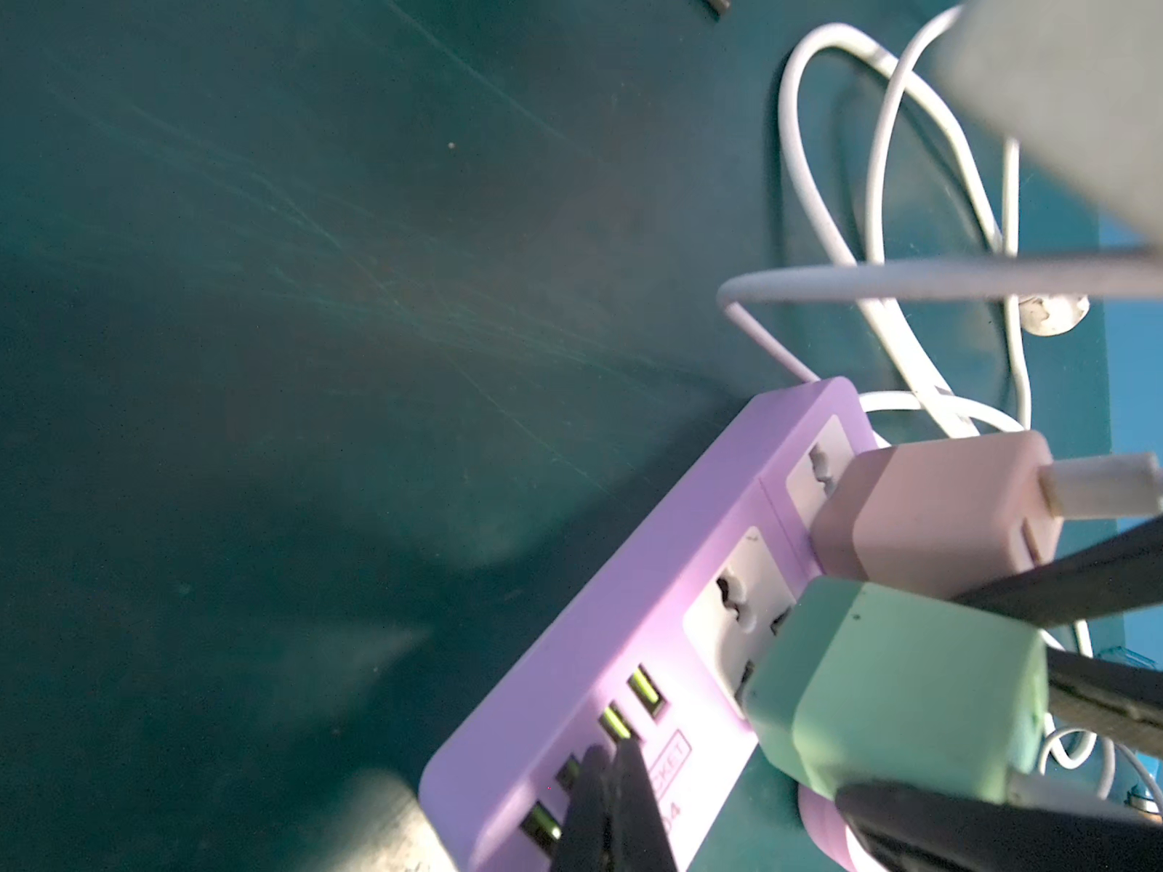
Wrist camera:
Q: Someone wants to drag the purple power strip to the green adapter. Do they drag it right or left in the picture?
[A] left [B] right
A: B
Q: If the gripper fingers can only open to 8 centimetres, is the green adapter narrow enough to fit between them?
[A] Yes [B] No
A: A
